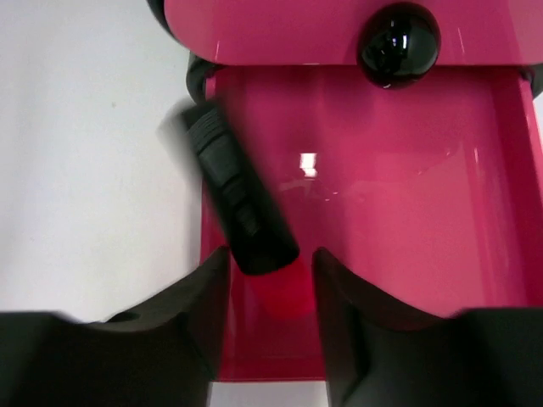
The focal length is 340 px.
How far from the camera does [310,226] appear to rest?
0.194 metres

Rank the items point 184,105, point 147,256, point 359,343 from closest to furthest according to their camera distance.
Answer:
point 359,343 < point 147,256 < point 184,105

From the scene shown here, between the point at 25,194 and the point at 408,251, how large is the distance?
241mm

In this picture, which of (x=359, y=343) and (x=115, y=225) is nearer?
(x=359, y=343)

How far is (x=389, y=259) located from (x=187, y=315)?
0.139 meters

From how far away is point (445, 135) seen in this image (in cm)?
20.4

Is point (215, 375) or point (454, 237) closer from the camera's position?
point (215, 375)

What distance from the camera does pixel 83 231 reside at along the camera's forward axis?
20.5 centimetres

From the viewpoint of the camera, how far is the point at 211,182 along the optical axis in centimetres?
13.2

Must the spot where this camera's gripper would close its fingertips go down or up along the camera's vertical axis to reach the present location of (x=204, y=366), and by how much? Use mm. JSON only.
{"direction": "down", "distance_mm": 25}

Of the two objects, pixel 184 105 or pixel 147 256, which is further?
pixel 184 105

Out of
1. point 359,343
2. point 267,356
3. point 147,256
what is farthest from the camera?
point 147,256

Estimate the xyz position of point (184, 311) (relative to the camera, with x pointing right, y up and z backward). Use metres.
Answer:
(-0.022, -0.025, -0.079)

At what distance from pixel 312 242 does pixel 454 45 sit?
117mm

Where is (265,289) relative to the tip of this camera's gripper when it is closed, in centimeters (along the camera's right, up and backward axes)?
(-0.4, -2.4, -3.8)

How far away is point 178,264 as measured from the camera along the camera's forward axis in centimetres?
19.7

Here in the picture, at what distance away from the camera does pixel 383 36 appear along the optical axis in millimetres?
117

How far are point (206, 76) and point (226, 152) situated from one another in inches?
2.54

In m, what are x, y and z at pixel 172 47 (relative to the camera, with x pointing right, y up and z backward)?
(-0.076, 0.116, -0.241)

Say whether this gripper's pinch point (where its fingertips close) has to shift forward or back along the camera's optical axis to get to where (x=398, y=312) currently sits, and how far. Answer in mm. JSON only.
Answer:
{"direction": "back", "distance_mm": 71}

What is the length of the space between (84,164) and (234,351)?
0.502 ft

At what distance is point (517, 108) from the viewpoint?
0.178m

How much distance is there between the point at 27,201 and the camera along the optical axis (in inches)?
8.32

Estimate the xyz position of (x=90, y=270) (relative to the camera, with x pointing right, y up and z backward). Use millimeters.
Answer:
(-112, -38, -198)

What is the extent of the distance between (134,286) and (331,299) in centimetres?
13.5

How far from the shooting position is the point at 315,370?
15.2cm

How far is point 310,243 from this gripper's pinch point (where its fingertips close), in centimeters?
4.8
